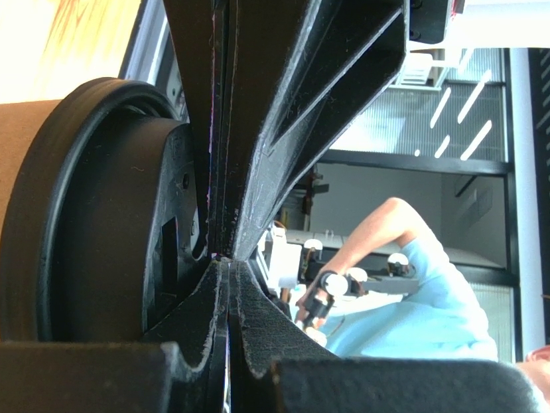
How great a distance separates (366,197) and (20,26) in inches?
172.99

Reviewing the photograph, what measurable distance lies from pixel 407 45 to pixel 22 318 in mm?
122

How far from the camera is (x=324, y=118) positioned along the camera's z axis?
0.136 m

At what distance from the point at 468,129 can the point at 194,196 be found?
4.737 meters

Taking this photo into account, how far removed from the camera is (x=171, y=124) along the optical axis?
9.7 cm

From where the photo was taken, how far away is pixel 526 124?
13.069ft

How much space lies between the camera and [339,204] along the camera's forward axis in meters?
4.471

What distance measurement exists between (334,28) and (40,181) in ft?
0.264

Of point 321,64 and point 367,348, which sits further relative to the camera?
point 367,348

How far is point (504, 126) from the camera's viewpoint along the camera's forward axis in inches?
170.50

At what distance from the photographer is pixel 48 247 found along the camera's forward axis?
7.3cm

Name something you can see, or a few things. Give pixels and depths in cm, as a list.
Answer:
- lid [88, 221]: 7.9 cm

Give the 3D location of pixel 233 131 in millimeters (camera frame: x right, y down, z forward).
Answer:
(-10, -18, 104)

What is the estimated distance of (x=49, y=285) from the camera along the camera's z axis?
7.5cm

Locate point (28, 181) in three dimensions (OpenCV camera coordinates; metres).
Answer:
(-0.046, -0.005, 0.075)

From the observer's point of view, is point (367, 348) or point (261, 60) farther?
point (367, 348)

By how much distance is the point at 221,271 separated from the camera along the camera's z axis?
0.125m

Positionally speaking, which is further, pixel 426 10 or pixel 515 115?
pixel 515 115
